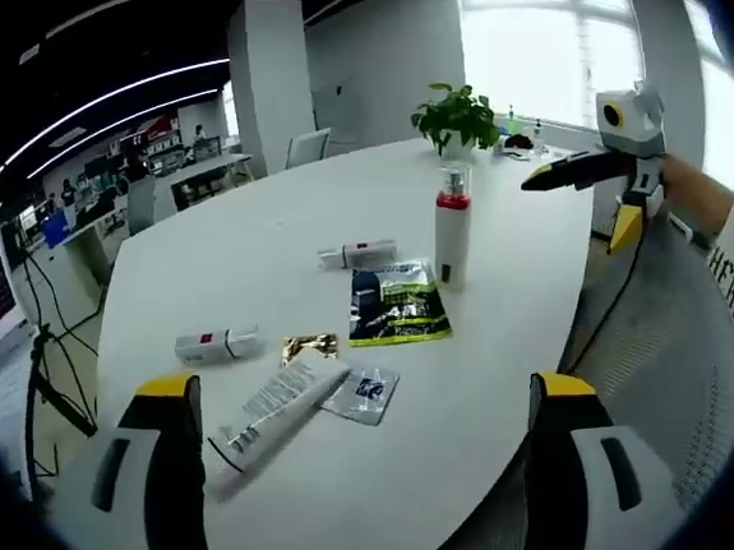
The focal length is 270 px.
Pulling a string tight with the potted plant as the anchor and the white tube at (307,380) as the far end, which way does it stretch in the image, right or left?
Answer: left
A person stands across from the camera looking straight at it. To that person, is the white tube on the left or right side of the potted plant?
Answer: right
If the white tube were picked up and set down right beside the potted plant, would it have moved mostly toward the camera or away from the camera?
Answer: away from the camera
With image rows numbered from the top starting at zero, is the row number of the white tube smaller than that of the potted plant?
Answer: no
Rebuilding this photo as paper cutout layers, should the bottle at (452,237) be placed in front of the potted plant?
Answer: yes
